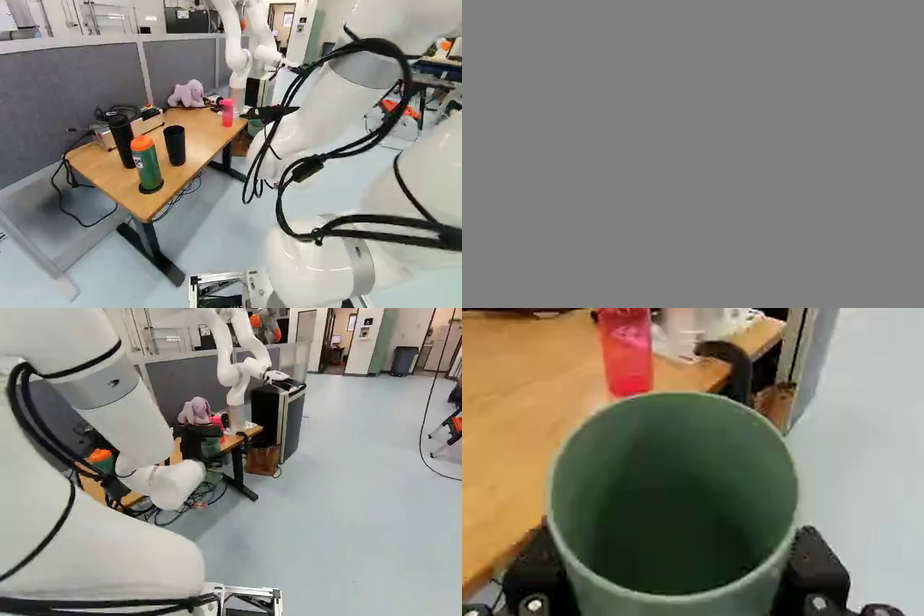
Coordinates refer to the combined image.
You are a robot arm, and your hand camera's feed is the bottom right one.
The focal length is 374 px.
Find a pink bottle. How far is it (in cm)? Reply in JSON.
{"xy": [622, 335], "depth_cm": 46.3}
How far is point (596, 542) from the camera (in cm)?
15.0
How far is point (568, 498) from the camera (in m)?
0.121
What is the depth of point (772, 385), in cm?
124.4
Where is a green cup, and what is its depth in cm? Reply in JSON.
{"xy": [674, 571], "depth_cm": 19.3}
